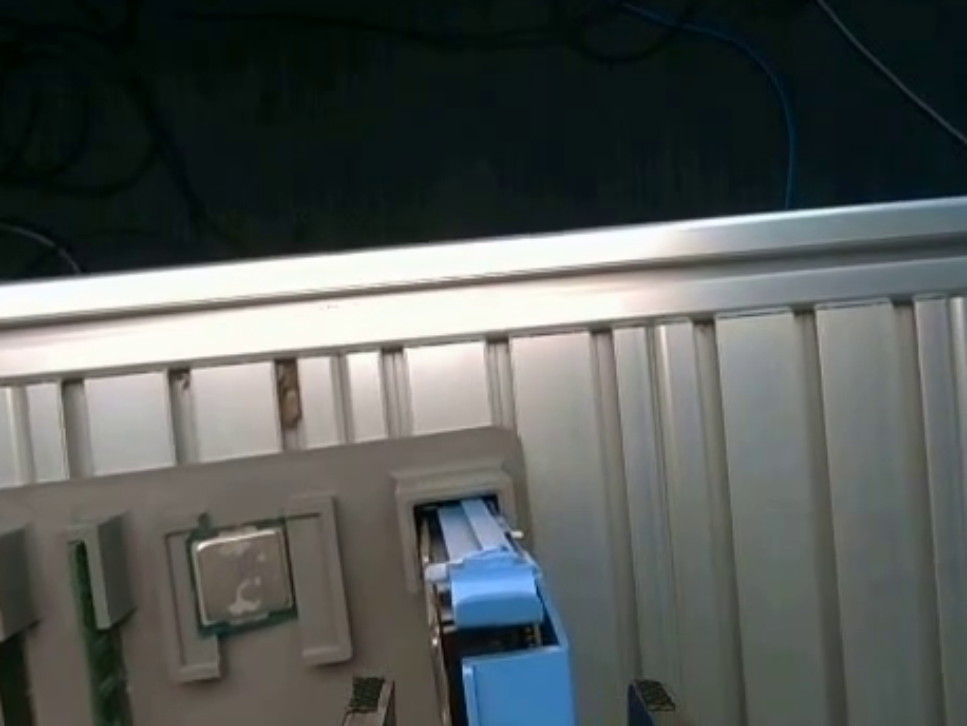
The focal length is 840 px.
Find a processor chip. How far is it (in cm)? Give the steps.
Pixel: (241, 572)
Endpoints: (194, 583), (288, 570)
Span in the image = √((288 − 194)² + (583 − 570)²) = 95 px
True span ≈ 3.3 cm
Distance from the camera = focal length × true span ÷ span in the image = 840 × 3.3 ÷ 95 = 29.2 cm
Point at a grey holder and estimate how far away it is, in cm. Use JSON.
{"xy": [338, 484], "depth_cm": 30.8}
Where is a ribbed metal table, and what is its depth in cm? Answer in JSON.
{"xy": [841, 505], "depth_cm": 32.5}
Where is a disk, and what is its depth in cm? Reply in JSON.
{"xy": [495, 594], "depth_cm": 15.3}
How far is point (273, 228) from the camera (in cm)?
114.6
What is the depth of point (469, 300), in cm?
31.8
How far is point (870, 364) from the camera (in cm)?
32.5
